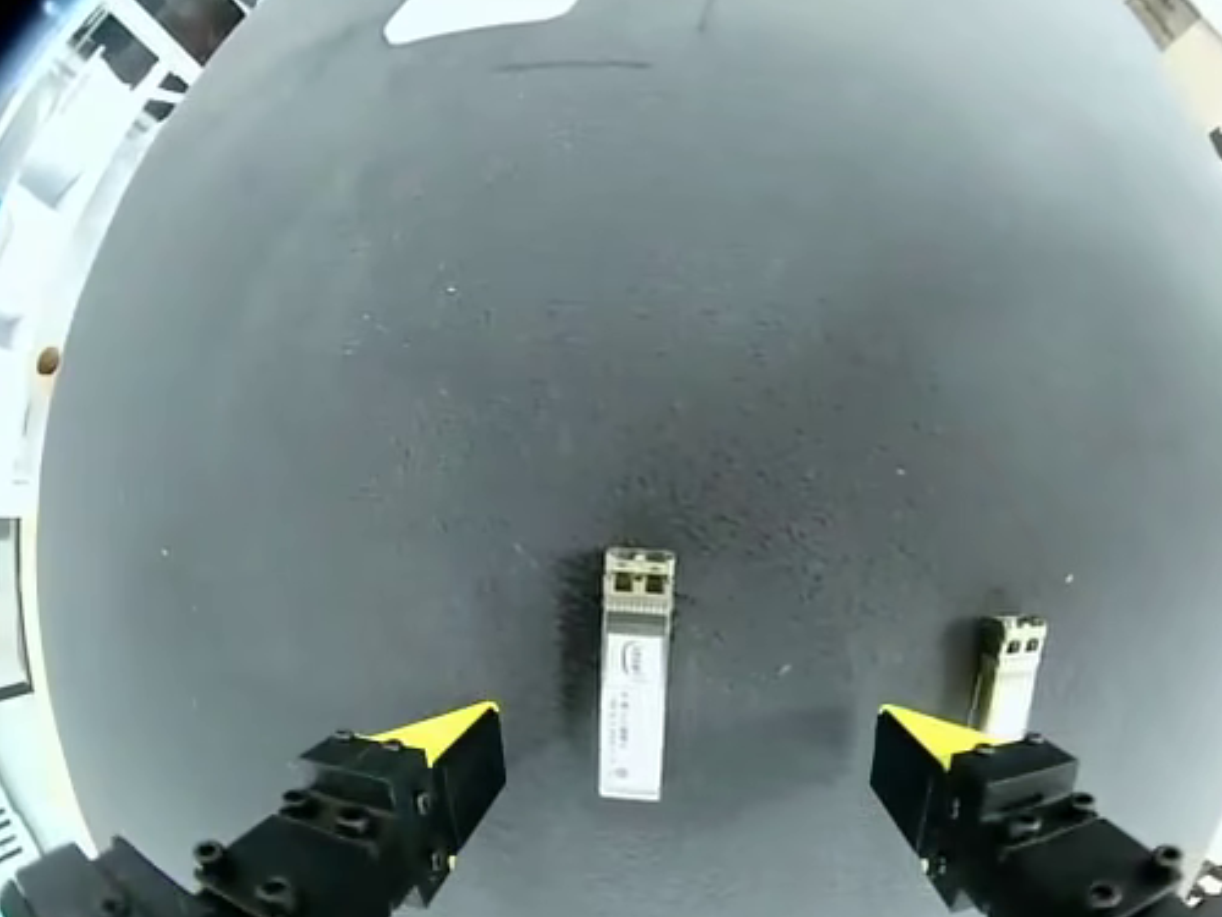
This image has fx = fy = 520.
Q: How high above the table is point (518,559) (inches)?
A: 0.0in
